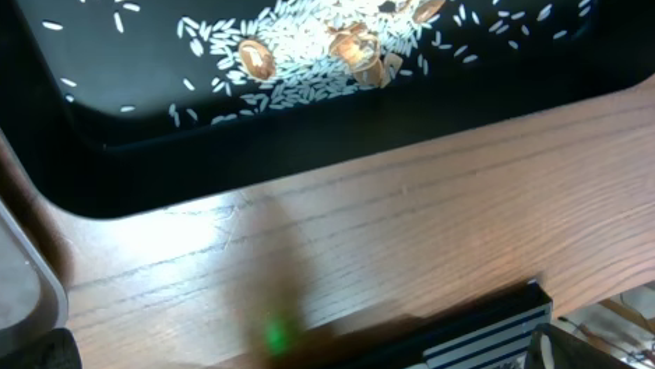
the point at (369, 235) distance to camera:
27.5 cm
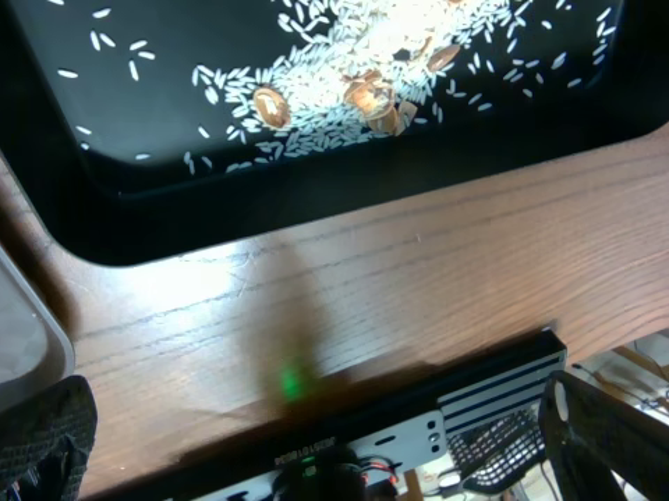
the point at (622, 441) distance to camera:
7.4 cm
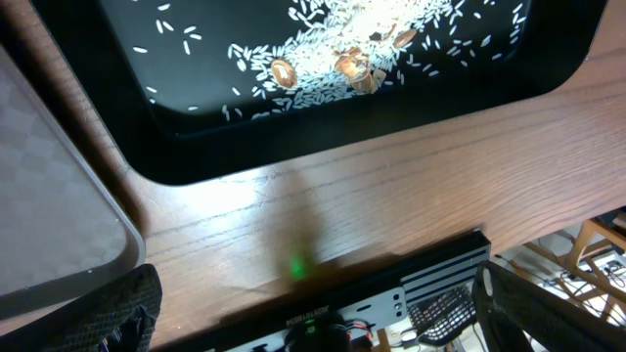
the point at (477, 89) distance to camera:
21.2 cm
